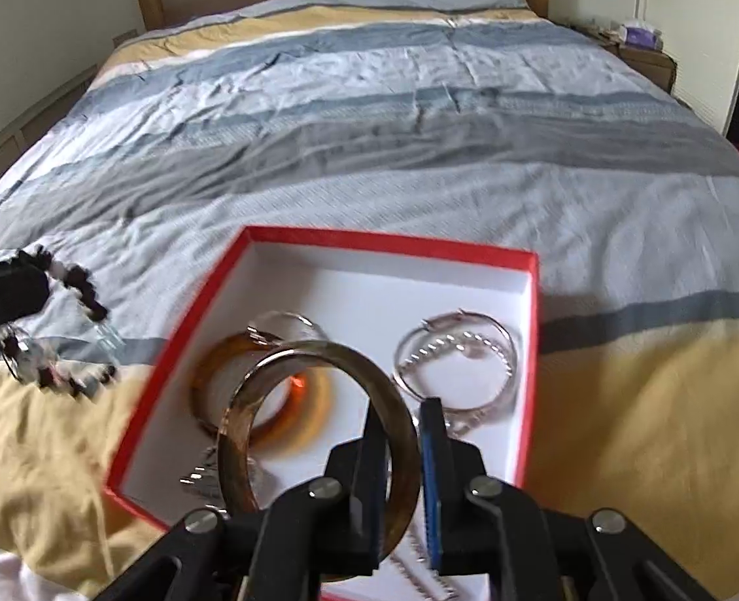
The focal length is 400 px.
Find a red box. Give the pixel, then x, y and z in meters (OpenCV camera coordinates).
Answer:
(532, 321), at (0.087, 0.011, 0.202)

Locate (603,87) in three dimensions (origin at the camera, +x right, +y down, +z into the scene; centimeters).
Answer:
(38.3, -36.2, 52.1)

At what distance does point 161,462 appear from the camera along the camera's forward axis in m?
0.21

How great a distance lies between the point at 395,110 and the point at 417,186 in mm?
210

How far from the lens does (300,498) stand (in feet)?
0.25

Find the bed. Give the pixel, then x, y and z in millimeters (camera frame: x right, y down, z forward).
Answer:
[444, 139], at (78, -175, 405)

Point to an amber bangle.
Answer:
(313, 420)

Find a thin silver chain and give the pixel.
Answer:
(427, 595)

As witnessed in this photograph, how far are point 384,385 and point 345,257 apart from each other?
6.53 inches

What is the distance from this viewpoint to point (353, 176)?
14.52 inches

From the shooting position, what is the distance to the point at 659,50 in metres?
1.12

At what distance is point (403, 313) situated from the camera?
0.840 feet

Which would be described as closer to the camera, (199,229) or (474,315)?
(474,315)

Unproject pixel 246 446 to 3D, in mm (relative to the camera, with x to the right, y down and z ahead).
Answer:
(-46, 53, 135)

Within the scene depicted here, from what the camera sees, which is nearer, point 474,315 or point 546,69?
point 474,315

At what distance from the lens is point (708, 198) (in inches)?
11.44

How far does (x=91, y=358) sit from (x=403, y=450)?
28.7 cm

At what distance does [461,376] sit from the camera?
0.22m

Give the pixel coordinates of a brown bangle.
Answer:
(254,394)

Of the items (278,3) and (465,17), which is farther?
(278,3)

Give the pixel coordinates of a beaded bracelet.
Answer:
[78, 282]

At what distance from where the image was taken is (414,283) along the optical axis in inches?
10.62

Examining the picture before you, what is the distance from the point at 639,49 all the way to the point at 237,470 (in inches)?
72.25
